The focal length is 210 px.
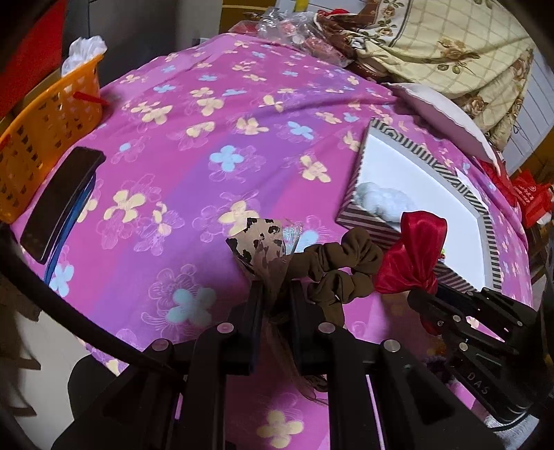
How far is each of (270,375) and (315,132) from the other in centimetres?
31.2

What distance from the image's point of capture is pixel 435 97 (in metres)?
0.367

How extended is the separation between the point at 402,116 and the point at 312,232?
1.479 feet

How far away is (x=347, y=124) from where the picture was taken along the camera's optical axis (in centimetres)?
33.0

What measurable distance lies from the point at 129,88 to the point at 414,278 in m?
0.554

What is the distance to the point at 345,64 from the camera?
24.35 inches

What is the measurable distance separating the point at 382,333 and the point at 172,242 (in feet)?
0.711

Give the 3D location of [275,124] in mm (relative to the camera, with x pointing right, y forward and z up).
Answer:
(-3, 280, 156)

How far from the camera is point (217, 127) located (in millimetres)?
247

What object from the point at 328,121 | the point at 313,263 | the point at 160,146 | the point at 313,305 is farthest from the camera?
the point at 328,121

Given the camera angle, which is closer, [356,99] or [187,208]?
[187,208]

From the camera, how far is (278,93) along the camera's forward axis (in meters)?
0.298

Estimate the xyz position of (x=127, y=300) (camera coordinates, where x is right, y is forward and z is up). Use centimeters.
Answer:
(-12.7, 14.1, -5.8)

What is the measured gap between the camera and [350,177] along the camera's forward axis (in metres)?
0.261

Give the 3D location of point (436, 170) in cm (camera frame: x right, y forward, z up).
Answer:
(29.9, 30.6, 11.6)

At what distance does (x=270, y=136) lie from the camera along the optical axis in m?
0.264

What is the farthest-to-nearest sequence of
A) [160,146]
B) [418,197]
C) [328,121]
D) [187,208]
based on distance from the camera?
[328,121] > [418,197] > [160,146] > [187,208]

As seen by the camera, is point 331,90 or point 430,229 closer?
point 430,229

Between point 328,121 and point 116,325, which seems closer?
point 116,325

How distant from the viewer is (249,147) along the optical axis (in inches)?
9.72

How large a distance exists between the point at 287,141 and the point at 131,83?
389 mm

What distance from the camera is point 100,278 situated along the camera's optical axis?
0.463ft

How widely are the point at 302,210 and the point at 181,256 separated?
0.126 meters
